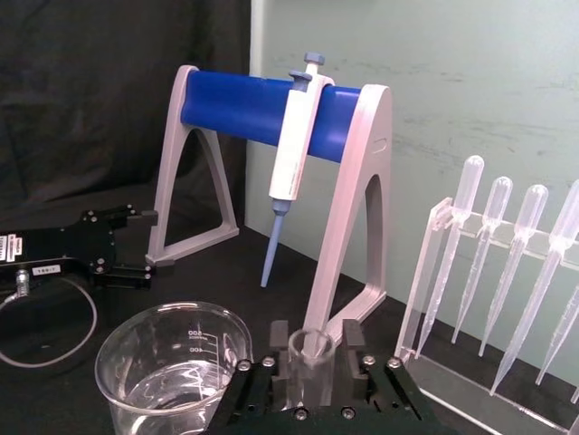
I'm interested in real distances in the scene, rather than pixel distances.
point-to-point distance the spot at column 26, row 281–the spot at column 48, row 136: 47.5 centimetres
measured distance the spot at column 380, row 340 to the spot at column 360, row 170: 22.6 centimetres
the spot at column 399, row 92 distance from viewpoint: 70.3 centimetres
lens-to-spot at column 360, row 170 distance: 32.0 centimetres
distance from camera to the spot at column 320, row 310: 35.0 centimetres
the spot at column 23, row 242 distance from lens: 32.5 centimetres
